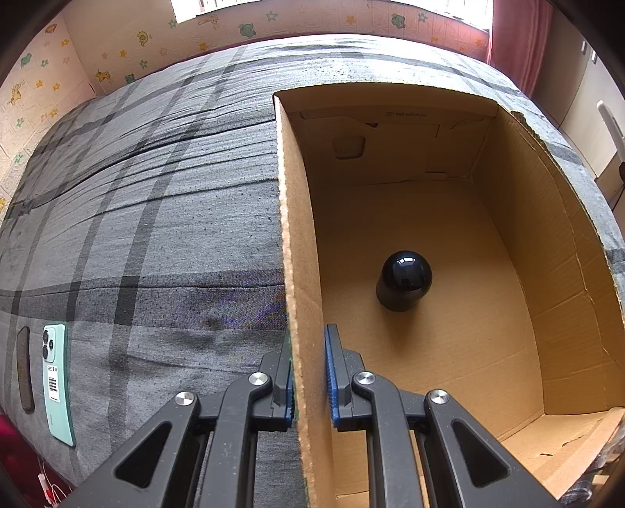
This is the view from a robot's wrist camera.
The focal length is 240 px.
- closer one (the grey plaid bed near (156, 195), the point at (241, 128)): the grey plaid bed near (156, 195)
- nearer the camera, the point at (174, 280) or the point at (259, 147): the point at (174, 280)
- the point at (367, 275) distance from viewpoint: 192 mm
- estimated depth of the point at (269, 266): 203 mm
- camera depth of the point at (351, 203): 224 mm
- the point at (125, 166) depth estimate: 298 mm
